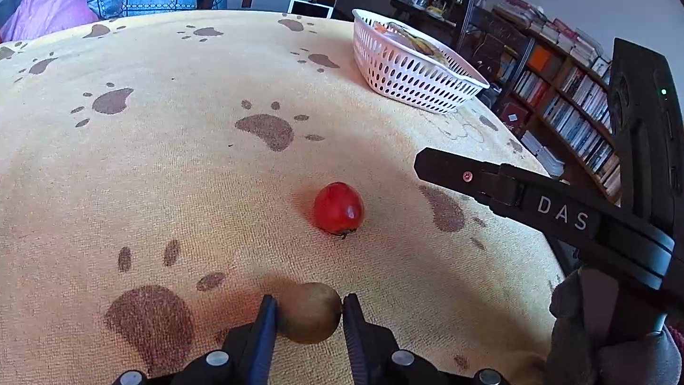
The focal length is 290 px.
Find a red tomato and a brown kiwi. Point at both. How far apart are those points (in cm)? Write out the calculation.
Red tomato: pixel (337, 210), depth: about 15.2 cm
Brown kiwi: pixel (308, 308), depth: about 11.4 cm
Gap across the image: about 4.4 cm
Depth gap = 15.2 - 11.4 = 3.8 cm
Distance = sqrt(gap across the image^2 + depth gap^2) = sqrt(4.4^2 + 3.8^2) = 5.8 cm
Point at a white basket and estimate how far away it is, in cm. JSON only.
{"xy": [400, 73], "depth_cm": 25.8}
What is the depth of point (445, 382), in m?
0.071
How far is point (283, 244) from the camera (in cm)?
15.5
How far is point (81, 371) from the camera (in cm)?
8.7
